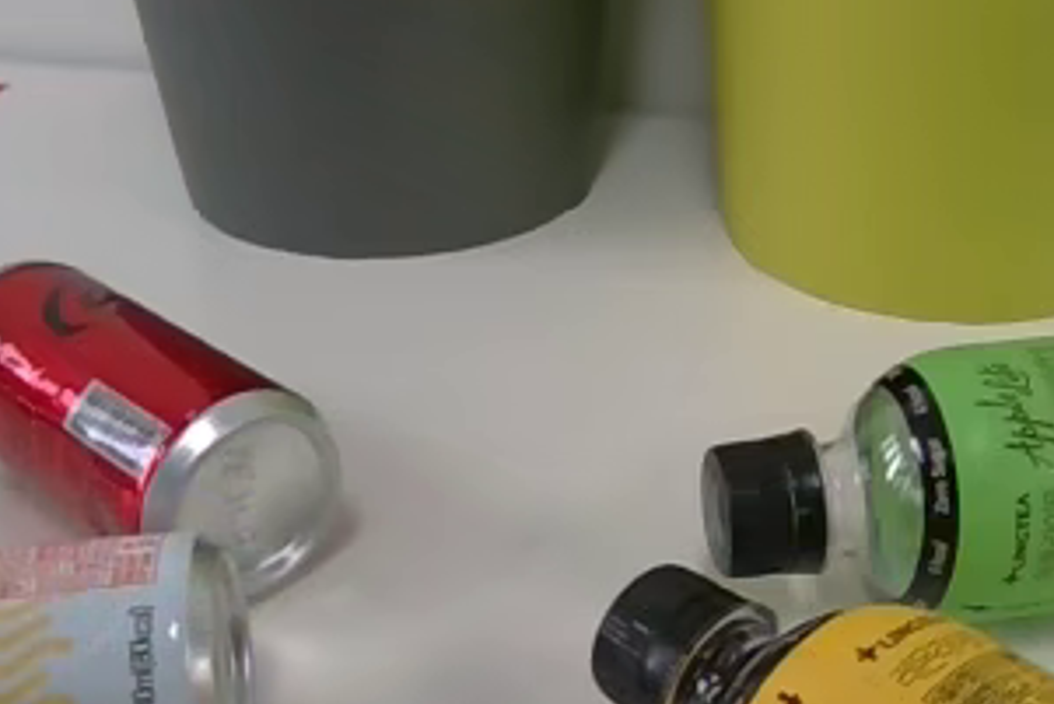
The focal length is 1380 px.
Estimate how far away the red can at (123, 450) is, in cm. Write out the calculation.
Real size ≈ 4.9 cm
Opposite edges: (84, 519), (188, 337)
Apparent size = √((188 − 84)² + (519 − 337)²) = 210 px
Depth = focal length × real size / apparent size = 1380 × 4.9 / 210 = 32.2 cm
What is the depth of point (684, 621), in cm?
25.5
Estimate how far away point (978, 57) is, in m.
0.401
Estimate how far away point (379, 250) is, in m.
0.484
